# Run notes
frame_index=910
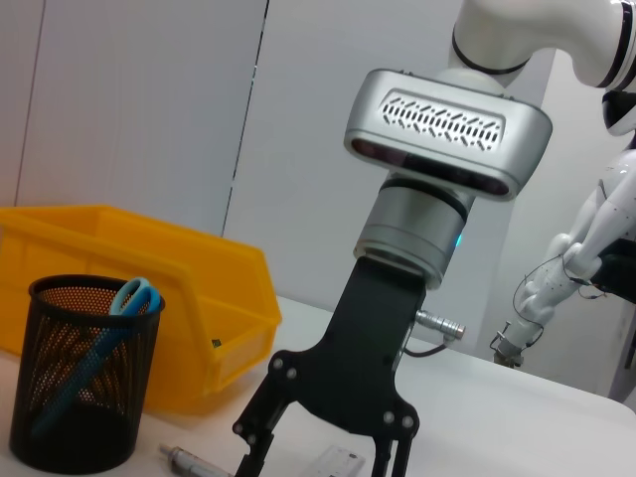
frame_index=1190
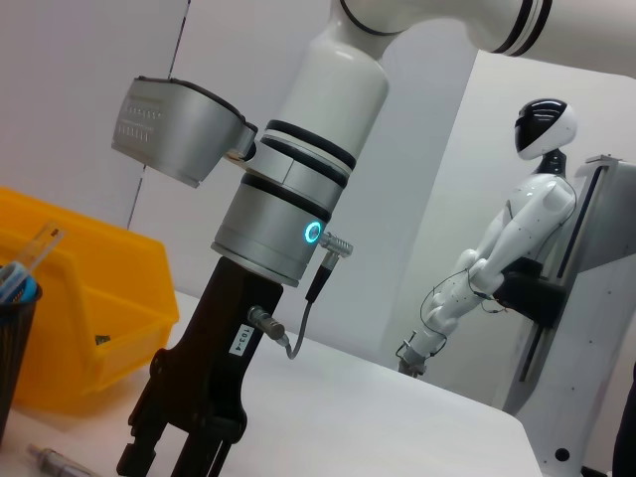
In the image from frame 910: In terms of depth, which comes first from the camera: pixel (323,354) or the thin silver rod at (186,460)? pixel (323,354)
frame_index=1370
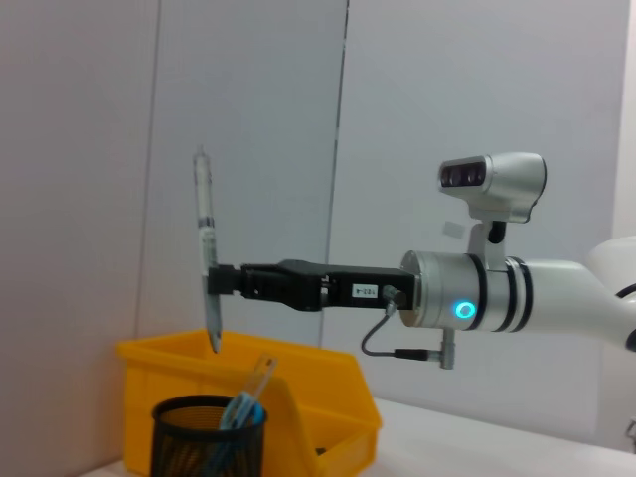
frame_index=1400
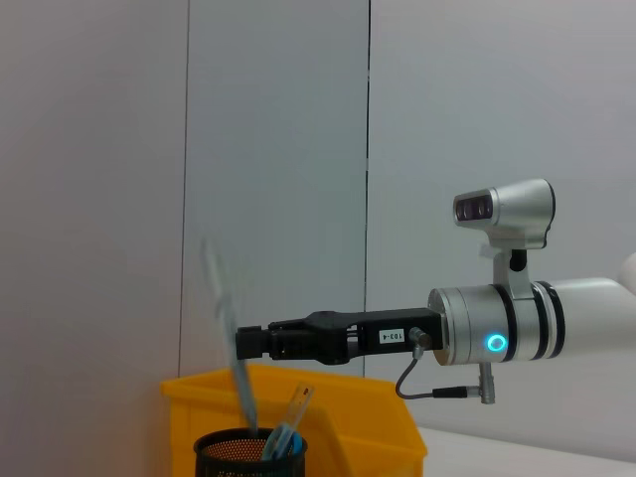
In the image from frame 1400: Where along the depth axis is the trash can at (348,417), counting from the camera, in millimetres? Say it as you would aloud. six hundred eleven millimetres
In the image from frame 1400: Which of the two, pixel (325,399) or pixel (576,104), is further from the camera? pixel (576,104)
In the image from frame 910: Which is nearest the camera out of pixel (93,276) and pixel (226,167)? pixel (93,276)
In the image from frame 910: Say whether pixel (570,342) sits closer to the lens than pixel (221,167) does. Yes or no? no
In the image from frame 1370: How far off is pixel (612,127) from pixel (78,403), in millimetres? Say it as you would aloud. seven hundred thirteen millimetres
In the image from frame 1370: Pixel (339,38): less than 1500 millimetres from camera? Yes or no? yes
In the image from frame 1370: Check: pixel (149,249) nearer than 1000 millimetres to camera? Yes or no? yes
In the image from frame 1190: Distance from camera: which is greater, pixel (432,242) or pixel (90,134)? pixel (432,242)
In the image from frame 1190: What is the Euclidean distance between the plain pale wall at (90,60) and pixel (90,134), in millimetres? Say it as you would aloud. ninety-three millimetres
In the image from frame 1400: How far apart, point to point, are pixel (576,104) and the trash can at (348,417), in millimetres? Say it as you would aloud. five hundred twenty-seven millimetres
